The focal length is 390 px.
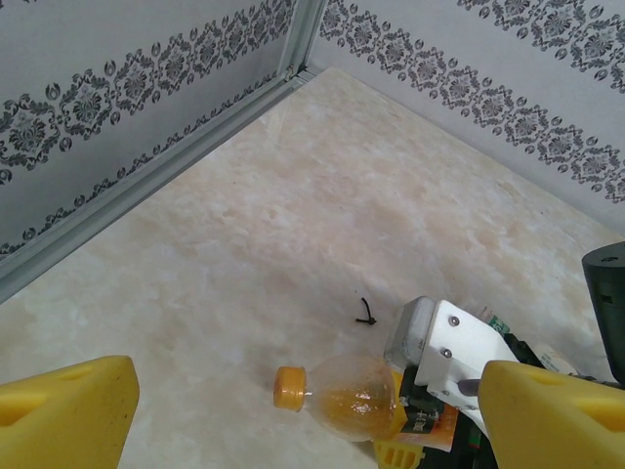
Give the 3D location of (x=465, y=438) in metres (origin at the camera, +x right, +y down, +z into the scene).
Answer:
(0.089, 0.112, 0.214)

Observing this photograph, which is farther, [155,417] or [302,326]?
[302,326]

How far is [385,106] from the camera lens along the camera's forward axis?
64.7 cm

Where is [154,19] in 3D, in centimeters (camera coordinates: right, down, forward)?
(-14.4, -20.8, 36.1)

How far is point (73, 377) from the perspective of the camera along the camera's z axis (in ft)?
0.260

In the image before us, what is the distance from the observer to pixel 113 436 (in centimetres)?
8.4

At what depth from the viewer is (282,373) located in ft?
0.941

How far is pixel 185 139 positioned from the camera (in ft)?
1.666

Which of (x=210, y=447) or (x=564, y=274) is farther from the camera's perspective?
(x=564, y=274)

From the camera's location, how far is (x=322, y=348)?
350mm

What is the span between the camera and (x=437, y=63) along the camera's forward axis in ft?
1.975

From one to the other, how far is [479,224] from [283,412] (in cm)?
37.5

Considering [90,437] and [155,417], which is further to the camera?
[155,417]

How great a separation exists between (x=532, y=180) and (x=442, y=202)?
0.226 metres

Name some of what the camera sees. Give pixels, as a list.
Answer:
- black twist tie (370, 319)

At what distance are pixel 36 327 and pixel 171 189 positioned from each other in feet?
0.595

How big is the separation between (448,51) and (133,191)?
0.498 meters

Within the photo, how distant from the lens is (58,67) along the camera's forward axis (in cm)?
30.0
